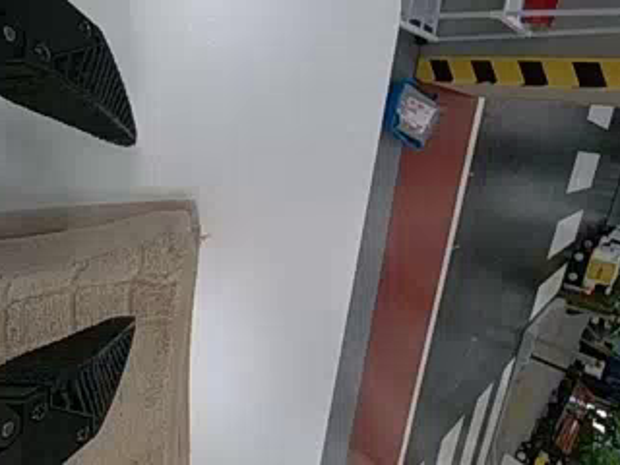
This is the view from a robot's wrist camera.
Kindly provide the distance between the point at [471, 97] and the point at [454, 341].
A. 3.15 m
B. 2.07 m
B. 2.07 m
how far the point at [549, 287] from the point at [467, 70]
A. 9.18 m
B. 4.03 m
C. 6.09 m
C. 6.09 m
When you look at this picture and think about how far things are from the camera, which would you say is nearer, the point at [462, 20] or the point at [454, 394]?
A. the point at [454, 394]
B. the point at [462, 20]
B. the point at [462, 20]
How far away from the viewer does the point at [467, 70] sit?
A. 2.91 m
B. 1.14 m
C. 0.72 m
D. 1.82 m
D. 1.82 m
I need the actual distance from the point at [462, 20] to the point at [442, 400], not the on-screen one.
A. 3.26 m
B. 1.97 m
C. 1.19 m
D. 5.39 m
A. 3.26 m
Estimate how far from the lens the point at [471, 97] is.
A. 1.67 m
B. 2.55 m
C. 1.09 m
B. 2.55 m
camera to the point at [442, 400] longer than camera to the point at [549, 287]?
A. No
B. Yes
A. No
